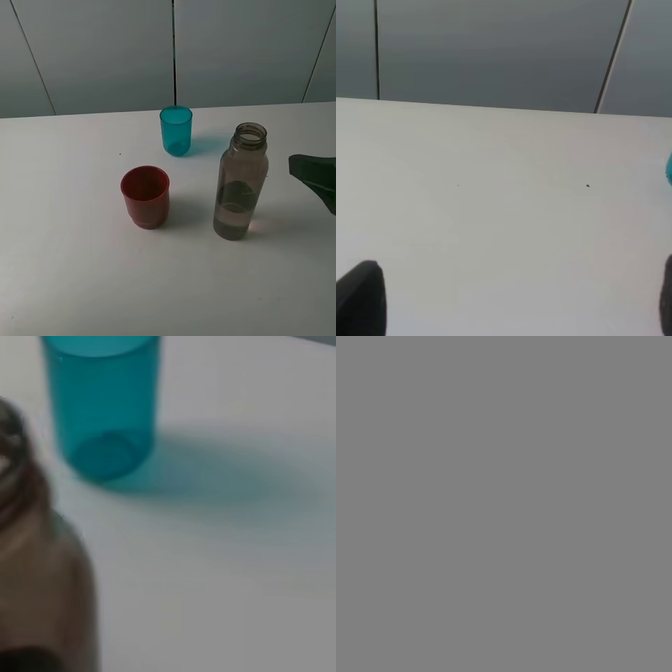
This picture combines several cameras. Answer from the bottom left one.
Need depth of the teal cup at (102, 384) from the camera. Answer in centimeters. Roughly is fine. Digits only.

40

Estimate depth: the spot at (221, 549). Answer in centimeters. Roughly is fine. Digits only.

42

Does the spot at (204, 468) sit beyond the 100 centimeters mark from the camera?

No

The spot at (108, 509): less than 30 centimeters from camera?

No

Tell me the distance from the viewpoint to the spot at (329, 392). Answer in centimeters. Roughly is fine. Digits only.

51

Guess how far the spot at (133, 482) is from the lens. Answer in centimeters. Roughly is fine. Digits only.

45

